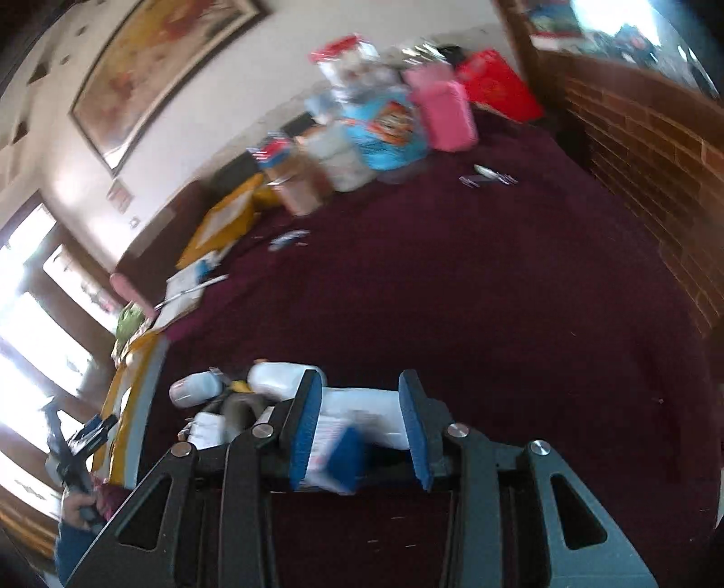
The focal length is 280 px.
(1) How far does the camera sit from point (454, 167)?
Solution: 32.5 centimeters
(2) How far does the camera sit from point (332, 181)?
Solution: 42.2 centimeters
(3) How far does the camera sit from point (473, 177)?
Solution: 29.0 centimeters
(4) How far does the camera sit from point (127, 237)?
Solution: 205.8 centimeters
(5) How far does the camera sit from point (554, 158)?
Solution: 22.8 centimeters
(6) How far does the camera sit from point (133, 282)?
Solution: 111.8 centimeters
